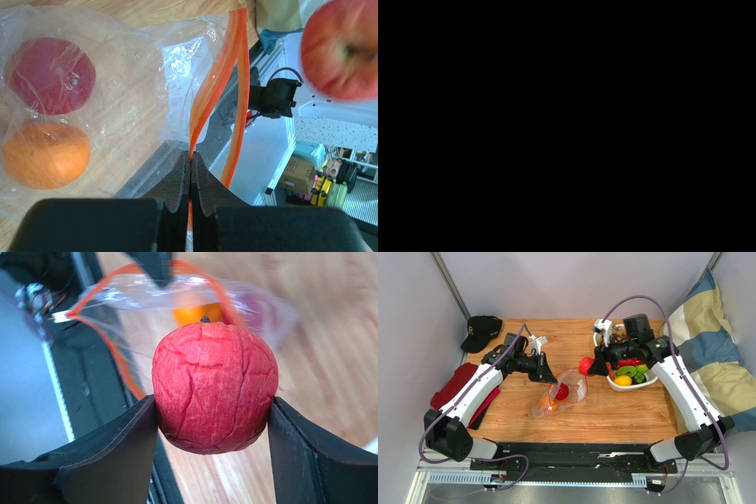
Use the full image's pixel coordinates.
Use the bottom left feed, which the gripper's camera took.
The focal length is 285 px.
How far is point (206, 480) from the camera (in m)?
0.436
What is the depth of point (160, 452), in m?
0.464
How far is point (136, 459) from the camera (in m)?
0.103
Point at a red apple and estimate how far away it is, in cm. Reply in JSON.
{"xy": [215, 386], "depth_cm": 11.8}
